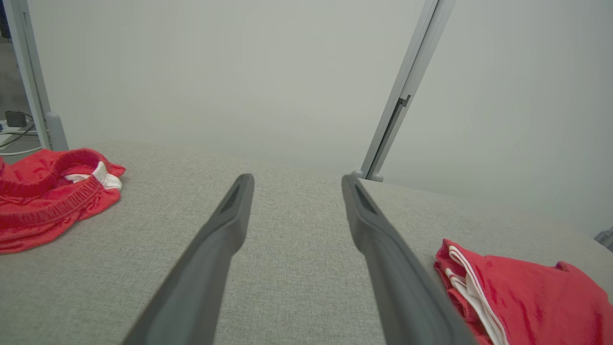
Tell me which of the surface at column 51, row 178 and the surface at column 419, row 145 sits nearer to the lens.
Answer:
surface at column 51, row 178
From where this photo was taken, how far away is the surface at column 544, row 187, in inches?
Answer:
31.1
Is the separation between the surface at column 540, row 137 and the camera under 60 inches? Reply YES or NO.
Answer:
YES
